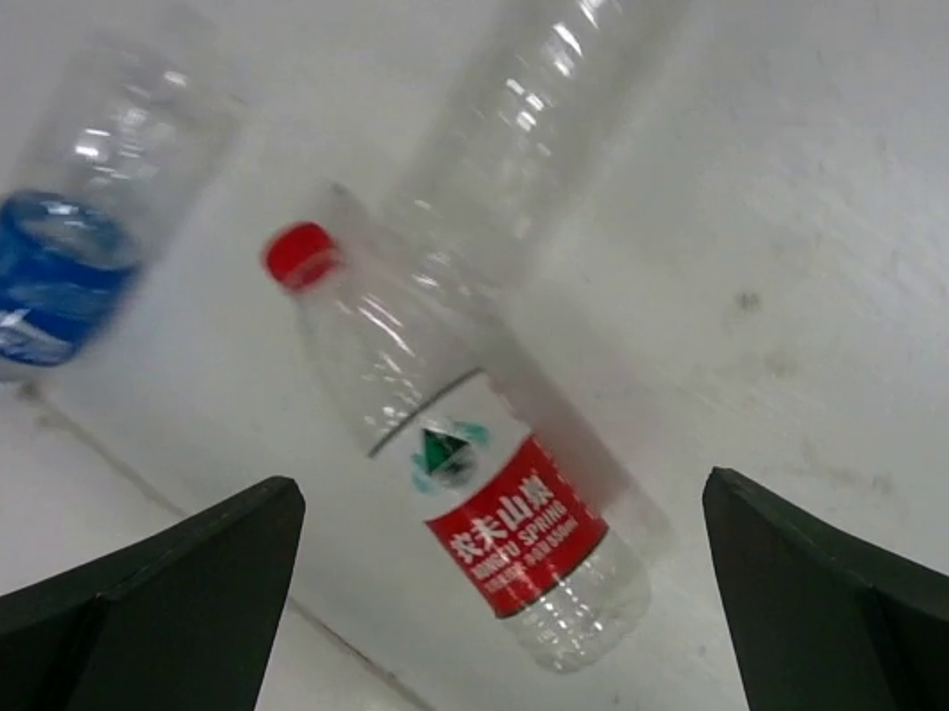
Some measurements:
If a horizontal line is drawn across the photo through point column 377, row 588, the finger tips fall above it.
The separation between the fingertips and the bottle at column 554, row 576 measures 14.3 cm.
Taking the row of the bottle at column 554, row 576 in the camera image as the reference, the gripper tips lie above it.
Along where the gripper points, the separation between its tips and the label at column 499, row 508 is 6.7 cm.
